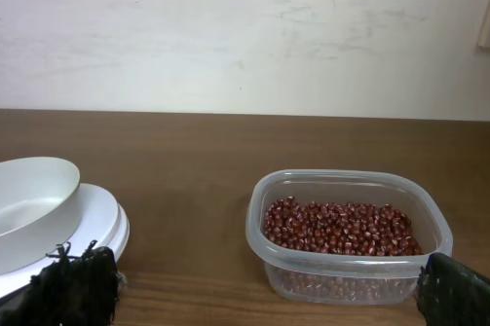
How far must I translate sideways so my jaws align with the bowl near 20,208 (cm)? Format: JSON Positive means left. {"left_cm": 25}
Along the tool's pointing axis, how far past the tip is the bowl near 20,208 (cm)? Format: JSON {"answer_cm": 18}
